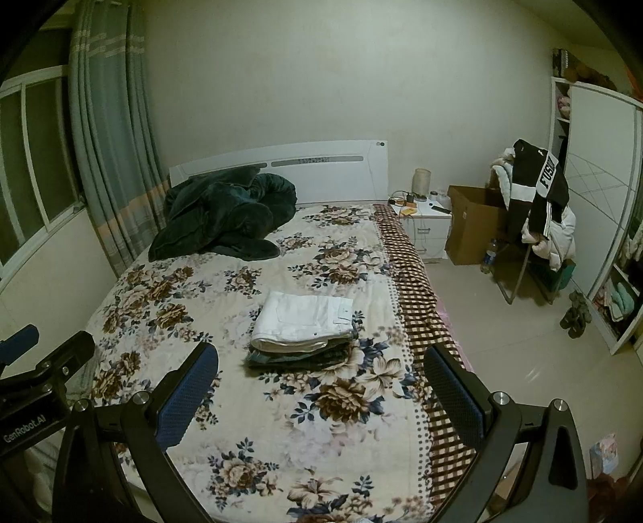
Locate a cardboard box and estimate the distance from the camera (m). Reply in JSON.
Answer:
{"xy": [470, 225], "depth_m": 1.611}

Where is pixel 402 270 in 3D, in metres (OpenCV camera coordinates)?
(0.366, -0.017, 1.076)

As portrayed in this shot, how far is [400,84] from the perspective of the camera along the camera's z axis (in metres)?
1.333

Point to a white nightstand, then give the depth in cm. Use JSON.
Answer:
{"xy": [430, 229], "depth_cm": 170.2}

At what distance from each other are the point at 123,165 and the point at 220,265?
1121 millimetres

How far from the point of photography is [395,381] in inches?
25.36

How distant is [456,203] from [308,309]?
5.372ft

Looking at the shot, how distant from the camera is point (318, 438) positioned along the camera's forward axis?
0.539m

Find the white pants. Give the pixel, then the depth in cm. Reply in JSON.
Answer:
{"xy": [303, 320], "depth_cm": 69.9}

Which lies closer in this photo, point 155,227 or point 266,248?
point 266,248

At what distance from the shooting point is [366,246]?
1.255 meters

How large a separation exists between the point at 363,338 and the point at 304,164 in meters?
1.386

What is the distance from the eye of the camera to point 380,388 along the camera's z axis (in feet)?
2.083

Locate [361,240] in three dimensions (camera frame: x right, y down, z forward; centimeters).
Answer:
(21.5, -18.6, 131.6)

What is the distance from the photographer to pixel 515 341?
1.229 m

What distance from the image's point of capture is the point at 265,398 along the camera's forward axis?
639 millimetres

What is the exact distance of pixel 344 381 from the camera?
664 millimetres

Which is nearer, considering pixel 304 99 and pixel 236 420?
pixel 236 420

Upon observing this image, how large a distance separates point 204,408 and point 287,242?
0.943 metres

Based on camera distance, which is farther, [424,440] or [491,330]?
[491,330]
